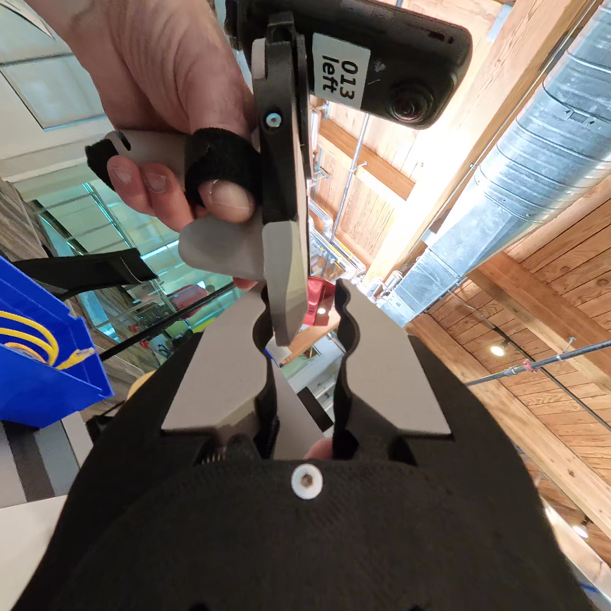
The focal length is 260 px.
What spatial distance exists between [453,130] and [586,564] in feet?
13.464

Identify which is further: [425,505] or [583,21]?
[583,21]

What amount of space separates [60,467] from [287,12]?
0.613 metres

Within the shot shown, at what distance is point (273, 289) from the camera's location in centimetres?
10.9

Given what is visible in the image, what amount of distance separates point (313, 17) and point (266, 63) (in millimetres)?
47

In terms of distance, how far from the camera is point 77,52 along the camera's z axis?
12.0cm

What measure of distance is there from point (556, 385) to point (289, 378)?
3.303 metres

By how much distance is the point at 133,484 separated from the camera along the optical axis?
52 mm

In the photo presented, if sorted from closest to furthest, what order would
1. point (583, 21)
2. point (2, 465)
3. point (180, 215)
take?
point (180, 215)
point (2, 465)
point (583, 21)

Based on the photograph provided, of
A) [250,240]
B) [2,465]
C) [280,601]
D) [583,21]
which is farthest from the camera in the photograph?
[583,21]

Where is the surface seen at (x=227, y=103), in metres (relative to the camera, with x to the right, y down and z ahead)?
(-0.035, -0.089, 0.113)

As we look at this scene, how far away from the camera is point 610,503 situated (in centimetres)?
253.4

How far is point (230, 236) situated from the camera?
4.53 inches

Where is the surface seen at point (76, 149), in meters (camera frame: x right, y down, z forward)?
(-3.487, -2.372, 3.904)

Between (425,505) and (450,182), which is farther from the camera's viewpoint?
(450,182)

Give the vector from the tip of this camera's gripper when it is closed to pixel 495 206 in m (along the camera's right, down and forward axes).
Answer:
(1.026, -0.520, 1.230)

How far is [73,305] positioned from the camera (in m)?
3.025

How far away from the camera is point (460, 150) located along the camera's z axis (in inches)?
64.46

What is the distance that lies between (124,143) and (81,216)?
5.684 metres

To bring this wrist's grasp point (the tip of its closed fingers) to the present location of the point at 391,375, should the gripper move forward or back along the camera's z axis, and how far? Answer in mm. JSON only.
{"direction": "back", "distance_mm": 76}

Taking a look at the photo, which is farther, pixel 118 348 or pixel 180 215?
pixel 118 348

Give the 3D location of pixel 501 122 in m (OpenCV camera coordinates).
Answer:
(1.165, -1.089, 1.522)

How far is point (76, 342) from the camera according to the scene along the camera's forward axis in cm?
51.0

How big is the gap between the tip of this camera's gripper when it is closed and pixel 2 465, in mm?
473

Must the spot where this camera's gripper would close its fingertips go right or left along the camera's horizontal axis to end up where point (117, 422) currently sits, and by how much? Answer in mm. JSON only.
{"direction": "left", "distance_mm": 47}

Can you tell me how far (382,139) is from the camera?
2.633 meters

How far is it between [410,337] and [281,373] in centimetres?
62.2
